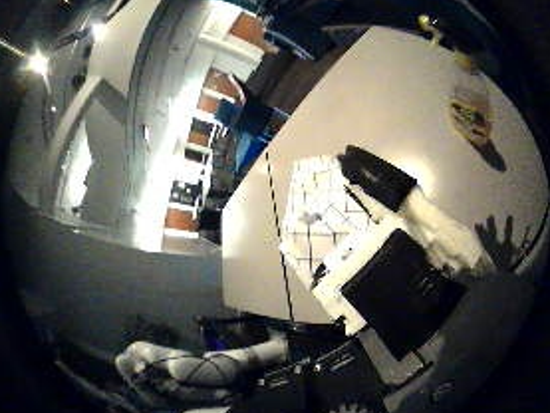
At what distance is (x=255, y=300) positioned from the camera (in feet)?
2.209

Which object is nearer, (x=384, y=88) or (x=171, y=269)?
(x=384, y=88)

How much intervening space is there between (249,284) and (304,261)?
55.9 cm

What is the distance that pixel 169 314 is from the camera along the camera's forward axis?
1.487 meters

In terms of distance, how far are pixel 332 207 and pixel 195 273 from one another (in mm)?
2140

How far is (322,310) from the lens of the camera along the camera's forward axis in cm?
35.7

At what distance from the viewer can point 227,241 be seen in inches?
48.23

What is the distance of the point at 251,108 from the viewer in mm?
1538

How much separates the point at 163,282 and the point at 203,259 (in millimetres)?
652

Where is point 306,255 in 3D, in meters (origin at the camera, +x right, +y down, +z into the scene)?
(0.070, 0.108, 0.321)

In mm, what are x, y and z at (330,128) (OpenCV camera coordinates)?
(188, -265, 453)

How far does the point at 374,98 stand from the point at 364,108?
44 millimetres

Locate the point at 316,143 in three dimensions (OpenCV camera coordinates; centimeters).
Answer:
(14.9, -22.4, 50.3)

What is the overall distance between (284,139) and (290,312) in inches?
29.22

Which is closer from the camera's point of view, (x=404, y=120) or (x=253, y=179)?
(x=404, y=120)

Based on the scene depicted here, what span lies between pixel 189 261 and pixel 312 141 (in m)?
2.112

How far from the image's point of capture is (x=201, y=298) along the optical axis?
1.805 metres

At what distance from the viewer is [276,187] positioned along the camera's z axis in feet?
2.248

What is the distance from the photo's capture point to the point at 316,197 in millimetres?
446

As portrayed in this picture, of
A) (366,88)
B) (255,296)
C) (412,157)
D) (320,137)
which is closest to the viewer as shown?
(412,157)

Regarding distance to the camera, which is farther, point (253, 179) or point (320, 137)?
point (253, 179)

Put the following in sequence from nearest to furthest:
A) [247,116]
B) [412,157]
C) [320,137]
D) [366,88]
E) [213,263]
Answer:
[412,157] → [366,88] → [320,137] → [247,116] → [213,263]

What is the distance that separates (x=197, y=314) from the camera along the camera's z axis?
1.704 meters
